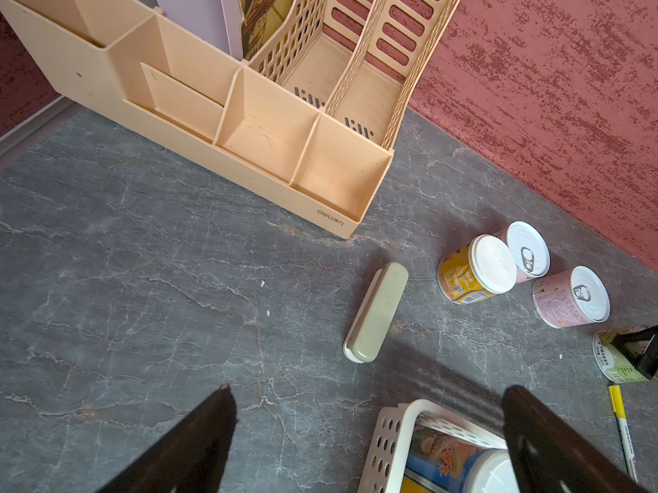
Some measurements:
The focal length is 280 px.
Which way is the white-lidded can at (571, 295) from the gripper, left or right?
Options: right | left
right
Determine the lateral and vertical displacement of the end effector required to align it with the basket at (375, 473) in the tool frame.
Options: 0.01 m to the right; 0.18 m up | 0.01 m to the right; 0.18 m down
0.01 m to the right; 0.18 m down
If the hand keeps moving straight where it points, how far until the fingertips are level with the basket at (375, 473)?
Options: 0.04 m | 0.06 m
0.06 m
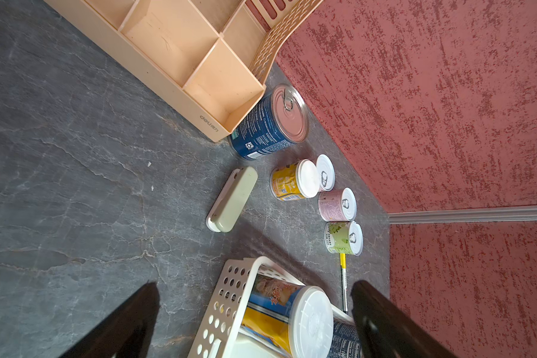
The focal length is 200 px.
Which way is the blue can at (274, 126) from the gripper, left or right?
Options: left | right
right
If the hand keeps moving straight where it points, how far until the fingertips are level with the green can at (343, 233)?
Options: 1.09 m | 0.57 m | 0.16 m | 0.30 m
0.30 m
